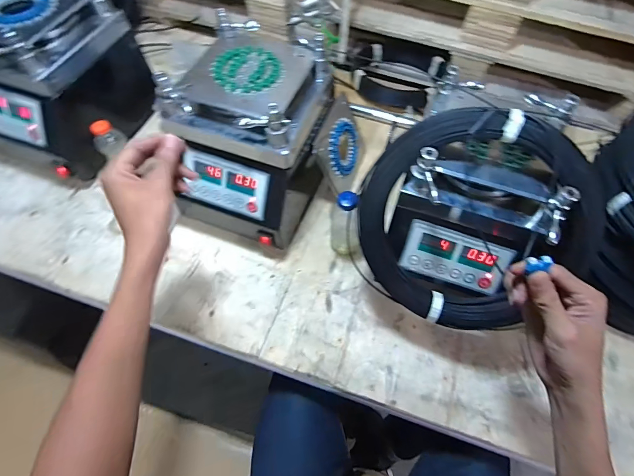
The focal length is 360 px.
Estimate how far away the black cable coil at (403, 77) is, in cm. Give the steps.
Opposite edges: (350, 70), (446, 70)
True span ≈ 26.0 cm
Apparent span = 446 − 350 = 96 px
Distance from the camera = focal length × true span ÷ apparent span = 360 × 26.0 ÷ 96 = 97.5 cm
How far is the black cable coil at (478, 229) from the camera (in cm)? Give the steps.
Opposite edges: (358, 217), (604, 217)
True span ≈ 33.9 cm
Apparent span = 604 − 358 = 246 px
Distance from the camera = focal length × true span ÷ apparent span = 360 × 33.9 ÷ 246 = 49.6 cm
